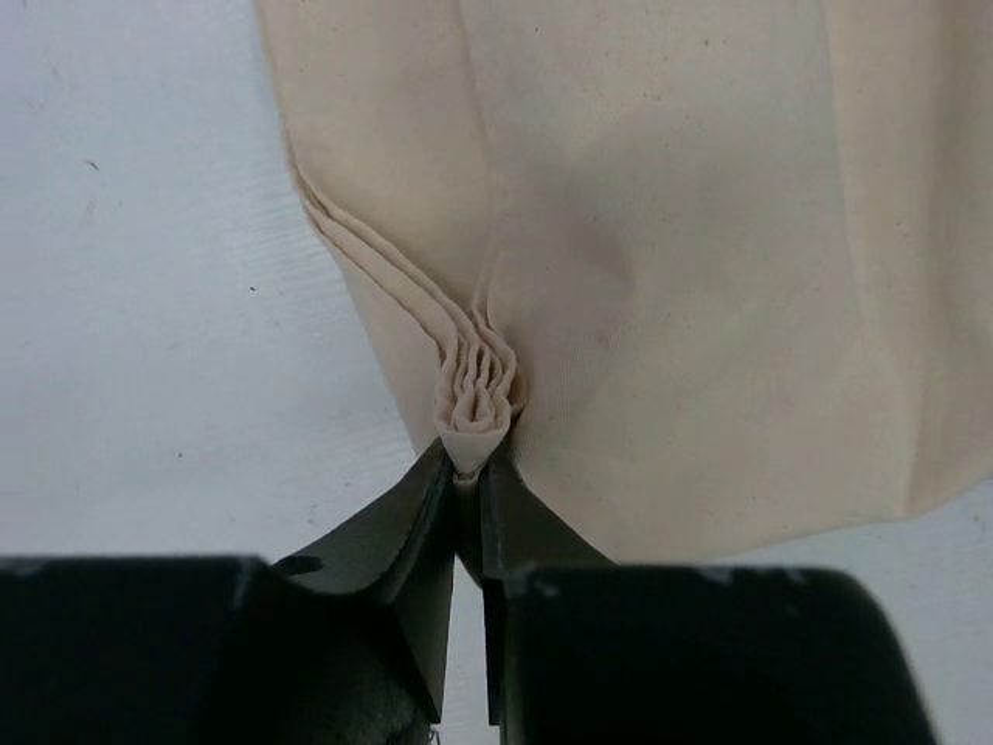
How much reach is still needed along the approach axis to get level with the beige cloth at <680, 233>? Roughly is fine. Answer in a sentence.

Ignoring sideways offset, the beige cloth at <680, 233> is ahead of the fingertips along the approach axis by 3 inches.

Left or right: which way must the jaws travel to line up with the beige cloth at <680, 233>? Answer in a sentence.

To grasp the beige cloth at <680, 233>, the jaws have to slide right.

